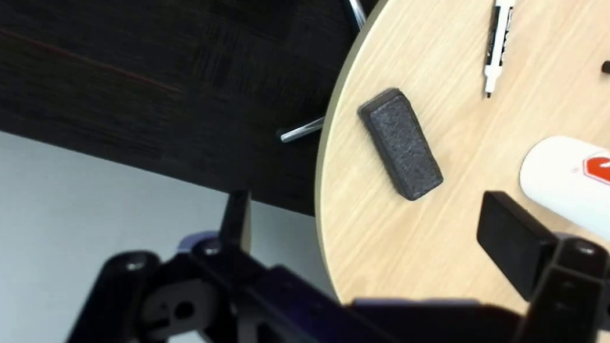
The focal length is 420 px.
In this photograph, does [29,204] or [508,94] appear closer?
[508,94]

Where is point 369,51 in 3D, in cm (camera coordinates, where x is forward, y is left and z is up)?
(45.4, -6.9, 12.8)

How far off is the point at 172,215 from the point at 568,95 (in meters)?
0.777

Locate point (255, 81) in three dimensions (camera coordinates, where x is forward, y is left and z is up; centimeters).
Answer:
(113.1, 13.3, 24.2)

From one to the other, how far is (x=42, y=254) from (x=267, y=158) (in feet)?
2.127

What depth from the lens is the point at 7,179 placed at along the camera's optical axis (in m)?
0.844

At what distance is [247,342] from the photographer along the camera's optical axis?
0.099 m

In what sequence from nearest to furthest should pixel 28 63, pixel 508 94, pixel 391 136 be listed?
pixel 391 136
pixel 508 94
pixel 28 63

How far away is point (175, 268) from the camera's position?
0.371 feet

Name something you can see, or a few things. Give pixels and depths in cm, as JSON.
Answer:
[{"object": "worktop", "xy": [402, 255], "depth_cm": 55.7}]

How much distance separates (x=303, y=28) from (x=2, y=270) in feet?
2.790

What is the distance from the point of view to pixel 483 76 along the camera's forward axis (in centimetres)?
50.0

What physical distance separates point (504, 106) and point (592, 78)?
4.76 inches

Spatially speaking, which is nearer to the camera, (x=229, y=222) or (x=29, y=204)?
(x=229, y=222)

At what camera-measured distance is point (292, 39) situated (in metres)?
1.114

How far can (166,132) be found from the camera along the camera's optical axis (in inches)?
44.29

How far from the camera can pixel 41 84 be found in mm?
1018

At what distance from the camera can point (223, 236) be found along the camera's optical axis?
0.403 feet
